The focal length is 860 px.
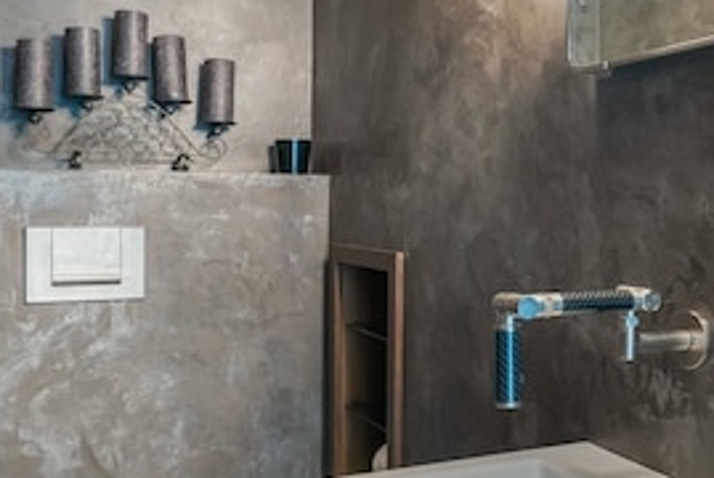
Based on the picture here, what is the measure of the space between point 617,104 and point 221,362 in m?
1.48

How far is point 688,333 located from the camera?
1144mm

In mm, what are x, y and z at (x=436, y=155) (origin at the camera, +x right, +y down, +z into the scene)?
(180, -184, 1885)

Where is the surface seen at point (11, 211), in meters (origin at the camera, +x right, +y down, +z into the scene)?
(-0.85, -0.07, 2.23)

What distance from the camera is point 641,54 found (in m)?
1.22

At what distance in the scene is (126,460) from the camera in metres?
2.36

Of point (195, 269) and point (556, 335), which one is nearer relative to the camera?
point (556, 335)

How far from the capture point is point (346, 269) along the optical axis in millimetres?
2481

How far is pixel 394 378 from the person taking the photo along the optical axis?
211cm

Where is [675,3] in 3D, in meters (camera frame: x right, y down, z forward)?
(0.45, -0.33, 1.17)

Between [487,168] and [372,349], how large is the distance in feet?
3.17

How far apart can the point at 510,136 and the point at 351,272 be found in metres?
0.98

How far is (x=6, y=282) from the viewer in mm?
2240

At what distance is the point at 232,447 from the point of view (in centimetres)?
246

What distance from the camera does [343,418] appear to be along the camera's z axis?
244 cm

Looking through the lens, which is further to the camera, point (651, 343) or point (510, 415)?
point (510, 415)

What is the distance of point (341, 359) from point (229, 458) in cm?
41

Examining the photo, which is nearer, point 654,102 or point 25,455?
point 654,102

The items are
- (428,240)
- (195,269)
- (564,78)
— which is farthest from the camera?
(195,269)

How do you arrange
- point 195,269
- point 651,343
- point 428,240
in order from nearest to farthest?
point 651,343 → point 428,240 → point 195,269

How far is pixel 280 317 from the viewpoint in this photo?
2.50 m

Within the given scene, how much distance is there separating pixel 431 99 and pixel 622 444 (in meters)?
0.90

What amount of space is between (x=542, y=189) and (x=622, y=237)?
0.24m
